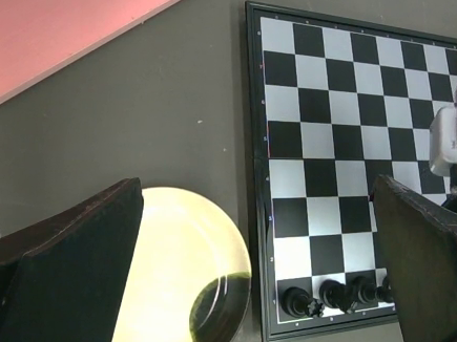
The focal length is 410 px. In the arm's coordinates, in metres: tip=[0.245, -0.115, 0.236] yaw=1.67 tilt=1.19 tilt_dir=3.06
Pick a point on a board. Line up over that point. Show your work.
Board: at (349, 92)
Where the gripper would land: (152, 224)
Gap right in the image: about 0.191 m
Gap up in the image: about 0.139 m
Image right, in the arm's axes = (cos(yaw), sin(yaw)) = (cos(1.67), sin(1.67)) = (-0.099, 0.995)
Image up, in the arm's axes = (-sin(yaw), cos(yaw)) = (-0.995, -0.099)
Move = gap right * image right + gap up * image up = 0.191 * (-0.099, 0.995) + 0.139 * (-0.995, -0.099) = (-0.157, 0.176) m
Target = tip + move = (0.245, -0.115) + (-0.157, 0.176) = (0.088, 0.061) m
Distance to move = sqrt((-0.157)^2 + 0.176^2) = 0.236 m
Lined up to begin with (within 0.02 m)? 0.236 >= 0.02, so no
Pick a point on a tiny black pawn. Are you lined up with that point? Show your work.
Tiny black pawn: at (297, 304)
Where the gripper would land: (152, 224)
Gap right in the image: about 0.122 m
Gap up in the image: about -0.065 m
Image right, in the arm's axes = (cos(yaw), sin(yaw)) = (cos(1.67), sin(1.67)) = (-0.099, 0.995)
Image up, in the arm's axes = (-sin(yaw), cos(yaw)) = (-0.995, -0.099)
Move = gap right * image right + gap up * image up = 0.122 * (-0.099, 0.995) + (-0.065) * (-0.995, -0.099) = (0.053, 0.128) m
Target = tip + move = (0.245, -0.115) + (0.053, 0.128) = (0.298, 0.013) m
Distance to move = sqrt(0.053^2 + 0.128^2) = 0.139 m
Lined up (within 0.02 m)? 0.139 >= 0.02, so no
